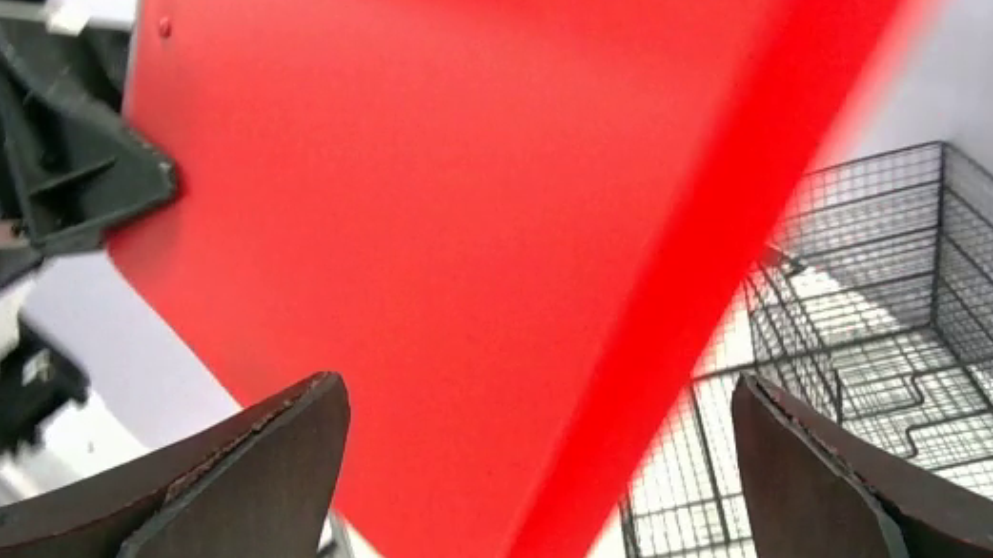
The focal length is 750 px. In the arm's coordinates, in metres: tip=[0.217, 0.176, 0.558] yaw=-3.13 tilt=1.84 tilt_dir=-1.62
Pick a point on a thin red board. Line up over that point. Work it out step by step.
Thin red board: pixel (467, 90)
Going straight down, the gripper lands: below the picture
Gap right in the picture ≈ -0.014 m
Gap up in the picture ≈ 0.081 m
Picture right, in the arm's axes = (cos(yaw), sin(yaw)) = (cos(-3.13), sin(-3.13)) = (-1.000, -0.012)
Picture up, in the arm's axes = (-sin(yaw), cos(yaw)) = (0.012, -1.000)
Move = gap right · picture right + gap up · picture up = -0.014 · (-1.000, -0.012) + 0.081 · (0.012, -1.000) = (0.015, -0.081) m
New position = tip + move = (0.217, 0.176) + (0.015, -0.081) = (0.232, 0.095) m
Length of the move = √(0.015² + (-0.081)²) = 0.082 m
Lined up before moving (within 0.02 m)? 0.082 ≥ 0.02, so no
